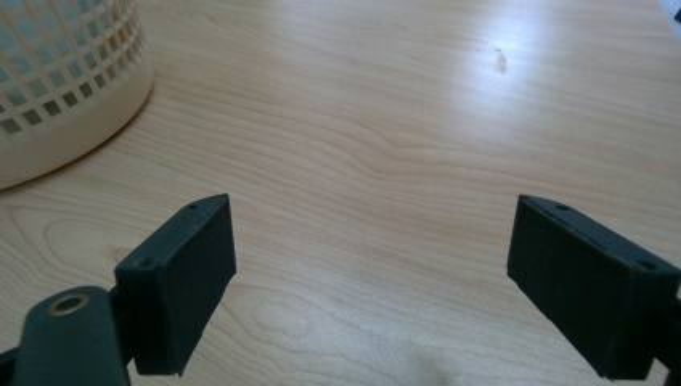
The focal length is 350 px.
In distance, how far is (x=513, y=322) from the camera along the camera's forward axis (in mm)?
147

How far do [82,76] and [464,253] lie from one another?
223 millimetres

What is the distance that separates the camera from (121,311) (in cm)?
6.4

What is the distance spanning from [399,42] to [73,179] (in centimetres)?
25.9

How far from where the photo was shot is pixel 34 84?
17.5cm

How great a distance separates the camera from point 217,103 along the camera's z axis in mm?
246

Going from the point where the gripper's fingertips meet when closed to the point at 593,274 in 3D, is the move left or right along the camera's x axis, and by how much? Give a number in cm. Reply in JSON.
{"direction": "right", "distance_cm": 4.2}

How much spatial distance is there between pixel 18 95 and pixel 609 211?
30.9 centimetres

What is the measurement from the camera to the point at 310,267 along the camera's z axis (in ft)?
0.537

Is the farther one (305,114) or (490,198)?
(305,114)

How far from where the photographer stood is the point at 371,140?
22.0 cm

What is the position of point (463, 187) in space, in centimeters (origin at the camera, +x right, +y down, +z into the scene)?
(6.9, -0.3, 19.6)

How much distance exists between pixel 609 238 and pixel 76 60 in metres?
0.240

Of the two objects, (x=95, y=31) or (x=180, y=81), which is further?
(x=180, y=81)

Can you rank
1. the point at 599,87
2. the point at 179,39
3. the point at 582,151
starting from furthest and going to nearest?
1. the point at 179,39
2. the point at 599,87
3. the point at 582,151

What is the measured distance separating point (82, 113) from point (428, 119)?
208 millimetres

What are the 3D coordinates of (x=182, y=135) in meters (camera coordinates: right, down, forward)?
(-0.101, -0.036, 0.224)

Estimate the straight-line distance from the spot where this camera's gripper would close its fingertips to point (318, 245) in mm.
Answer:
65

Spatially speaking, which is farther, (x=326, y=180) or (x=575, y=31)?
(x=575, y=31)

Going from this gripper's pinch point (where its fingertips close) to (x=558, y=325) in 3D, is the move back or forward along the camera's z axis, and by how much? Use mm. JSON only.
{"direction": "back", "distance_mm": 31}

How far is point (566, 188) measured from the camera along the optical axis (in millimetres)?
195

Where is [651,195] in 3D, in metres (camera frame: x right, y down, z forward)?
(0.172, 0.002, 0.191)

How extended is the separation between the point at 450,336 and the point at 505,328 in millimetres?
24

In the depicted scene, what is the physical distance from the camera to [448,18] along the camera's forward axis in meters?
0.333

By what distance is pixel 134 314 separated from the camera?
0.210ft

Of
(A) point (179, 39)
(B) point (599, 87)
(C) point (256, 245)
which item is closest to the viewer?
(C) point (256, 245)

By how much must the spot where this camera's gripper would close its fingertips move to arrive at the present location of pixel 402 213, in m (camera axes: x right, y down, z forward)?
(0.024, 0.004, 0.072)
